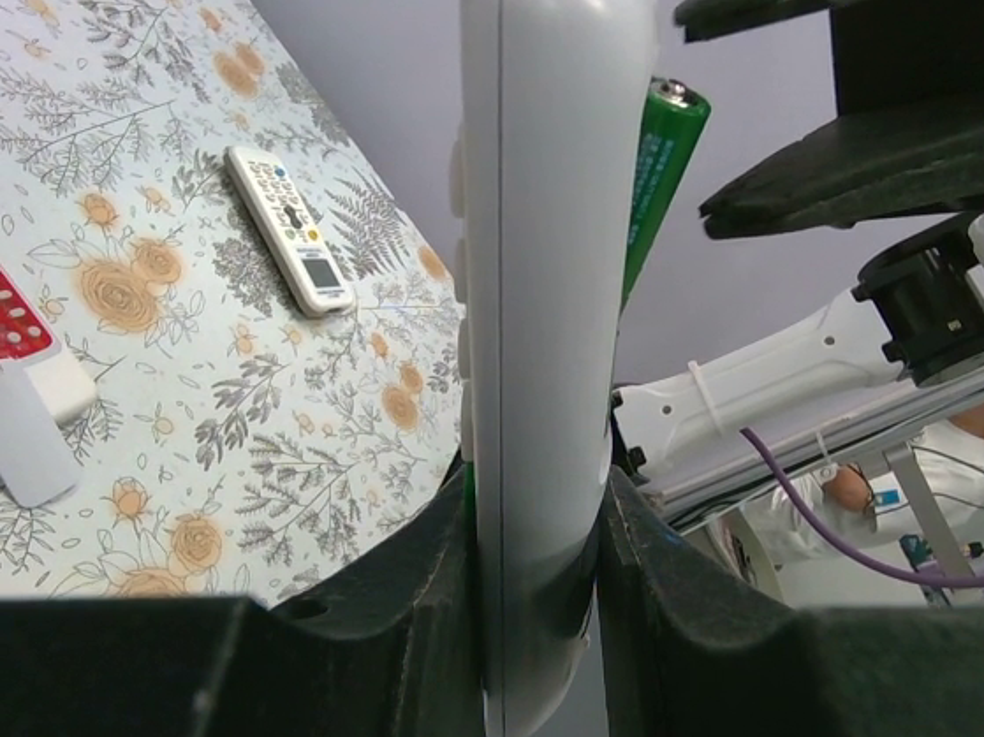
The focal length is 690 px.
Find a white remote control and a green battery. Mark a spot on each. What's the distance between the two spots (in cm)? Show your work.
White remote control: pixel (284, 218), depth ≈ 49.0 cm
Green battery: pixel (675, 115), depth ≈ 8.4 cm
Gap across the image ≈ 22.4 cm
Depth gap = 49.0 − 8.4 = 40.6 cm
Total distance = √(gap across the image² + depth gap²) = √(22.4² + 40.6²) = 46.4 cm
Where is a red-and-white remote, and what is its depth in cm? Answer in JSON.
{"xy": [67, 391], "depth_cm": 30.4}
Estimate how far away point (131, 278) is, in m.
0.38
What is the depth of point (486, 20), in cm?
6.3
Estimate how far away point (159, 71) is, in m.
0.48
